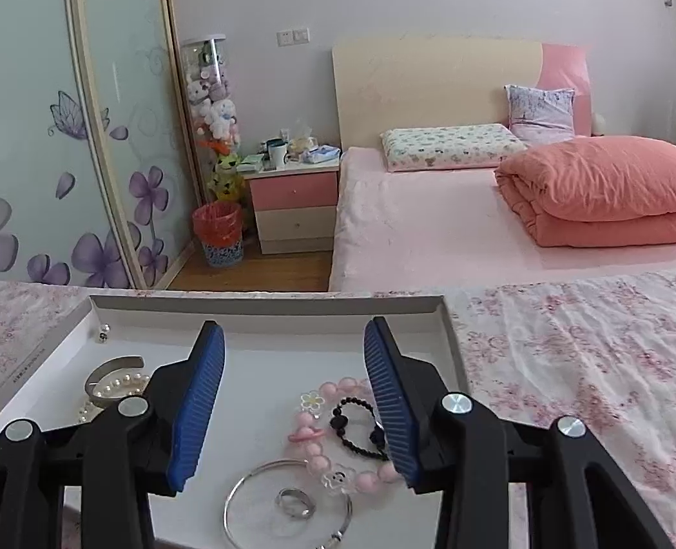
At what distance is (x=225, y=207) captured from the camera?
6.645 feet

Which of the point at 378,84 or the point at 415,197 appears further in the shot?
the point at 378,84

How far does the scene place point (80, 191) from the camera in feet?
4.06

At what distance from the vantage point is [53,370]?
0.906 feet

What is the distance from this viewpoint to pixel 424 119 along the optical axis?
1.95 m

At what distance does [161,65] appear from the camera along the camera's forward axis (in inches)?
68.47

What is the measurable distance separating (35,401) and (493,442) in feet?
1.11

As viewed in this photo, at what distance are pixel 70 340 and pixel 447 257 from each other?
92.2 cm

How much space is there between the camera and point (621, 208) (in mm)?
885

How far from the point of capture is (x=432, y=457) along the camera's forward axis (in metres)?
0.07

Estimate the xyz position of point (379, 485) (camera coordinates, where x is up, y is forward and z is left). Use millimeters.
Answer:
(-119, 201, -26)

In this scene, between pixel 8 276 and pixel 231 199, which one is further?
pixel 231 199

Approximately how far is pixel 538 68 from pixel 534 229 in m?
1.31

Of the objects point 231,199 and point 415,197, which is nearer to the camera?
point 415,197

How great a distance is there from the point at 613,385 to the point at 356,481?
19.6 centimetres

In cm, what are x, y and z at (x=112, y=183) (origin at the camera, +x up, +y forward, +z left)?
(35.3, 139.9, 91.2)

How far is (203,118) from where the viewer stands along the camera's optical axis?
1.89 metres

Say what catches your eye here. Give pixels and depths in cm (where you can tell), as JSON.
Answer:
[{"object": "silver ring", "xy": [296, 504]}, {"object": "black bead bracelet", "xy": [356, 430]}, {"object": "shallow white tray", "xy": [443, 327], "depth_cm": 29.2}, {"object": "thin silver bangle", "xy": [270, 539]}]
